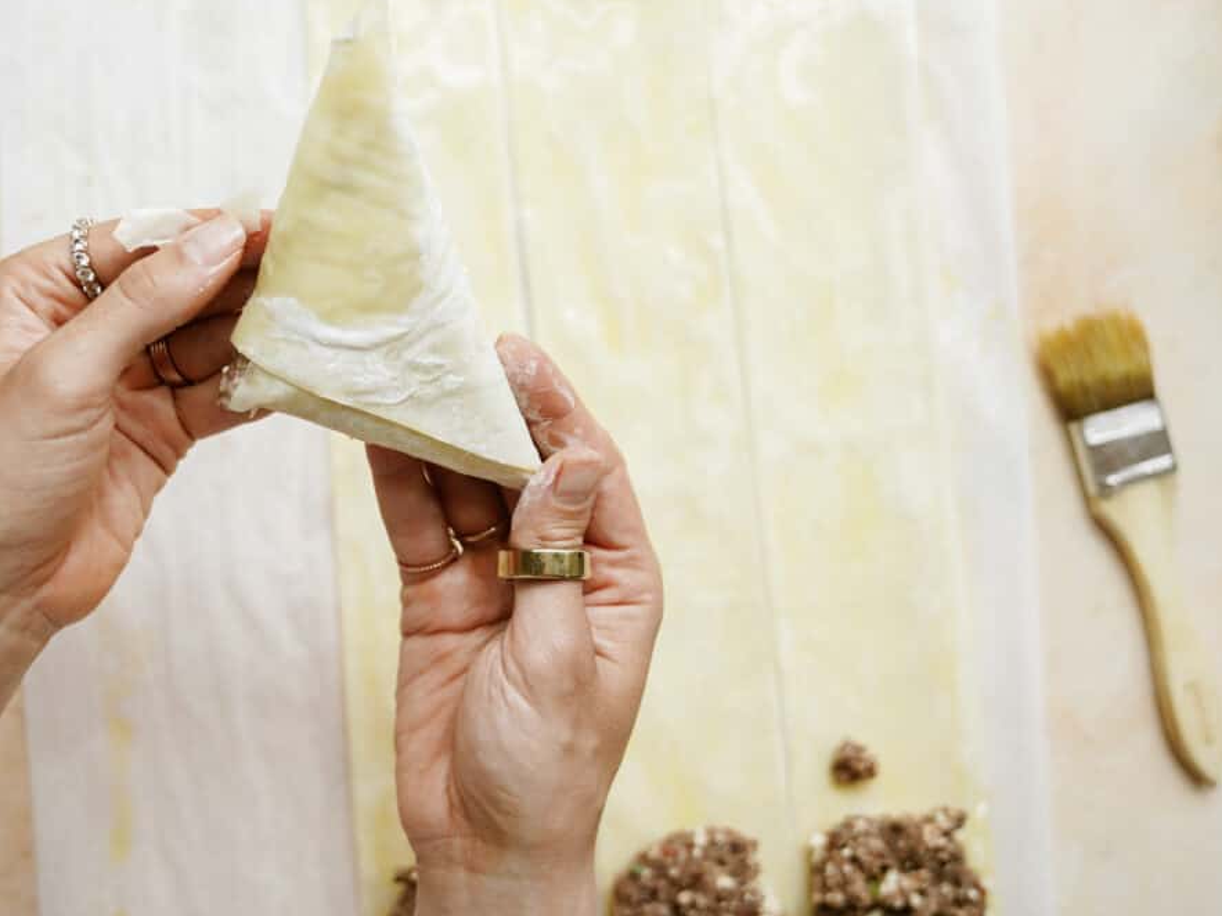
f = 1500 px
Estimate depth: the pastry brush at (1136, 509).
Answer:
60.6 centimeters
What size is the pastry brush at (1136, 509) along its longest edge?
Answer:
19.5 centimeters
